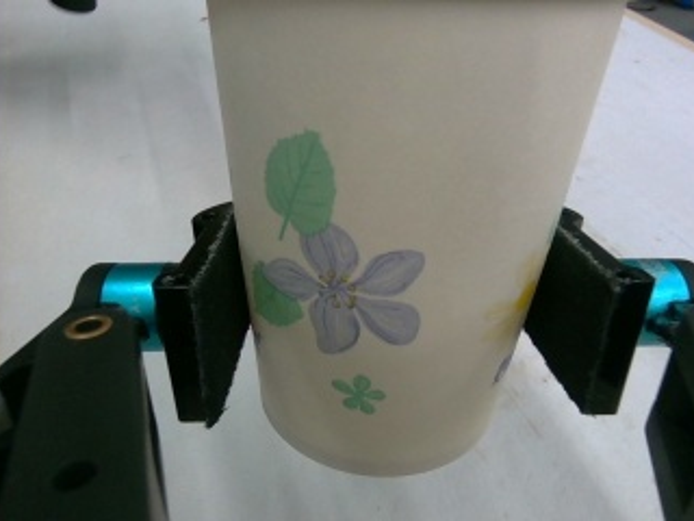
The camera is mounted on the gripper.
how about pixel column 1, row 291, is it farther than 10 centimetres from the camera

yes

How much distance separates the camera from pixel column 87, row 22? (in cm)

roughly 34.8 centimetres

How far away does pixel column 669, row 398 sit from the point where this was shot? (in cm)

roughly 7.0 centimetres

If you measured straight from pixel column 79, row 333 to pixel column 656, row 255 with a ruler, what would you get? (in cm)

roughly 24.7 centimetres

